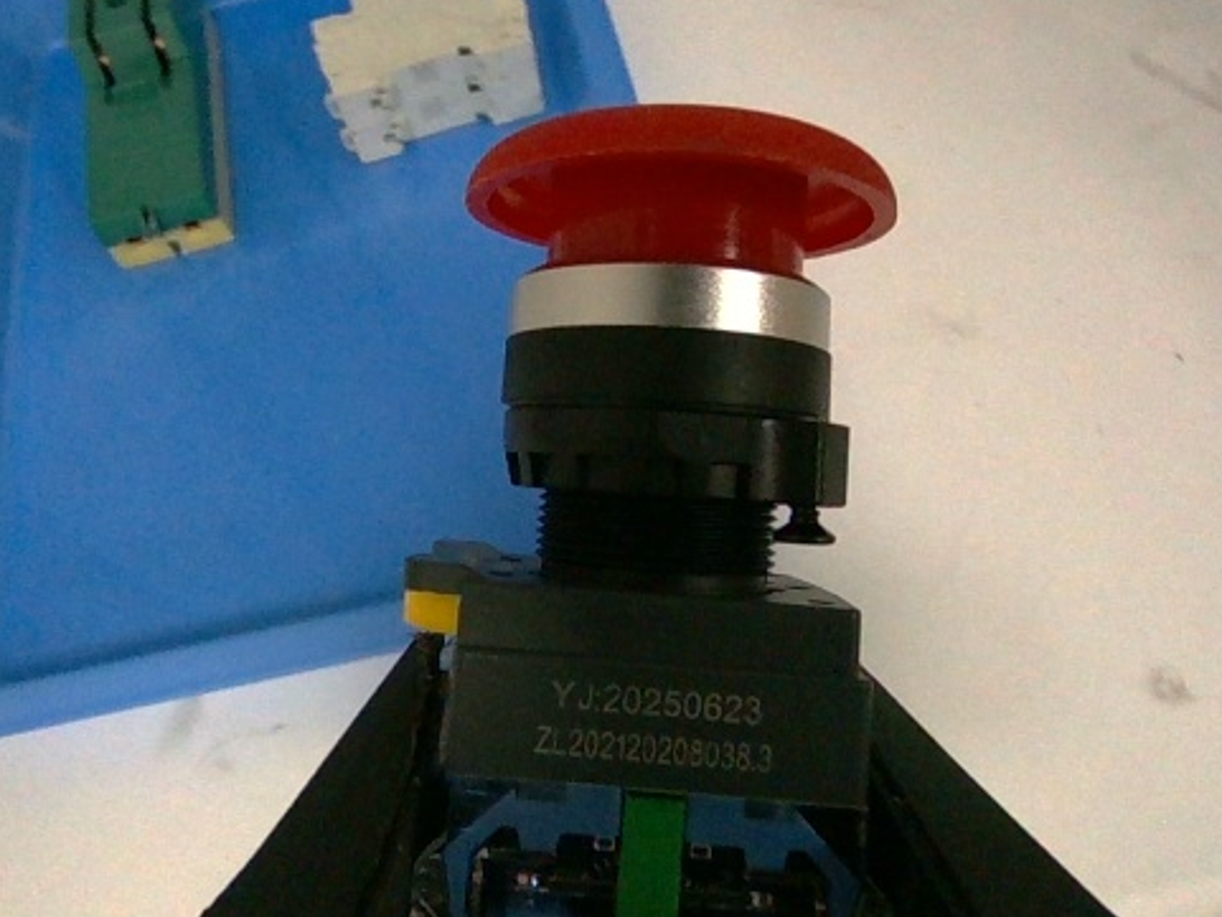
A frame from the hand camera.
Report the depth value at the tray. 330 mm
how long the button in real life 34 mm
Range to the button? 79 mm
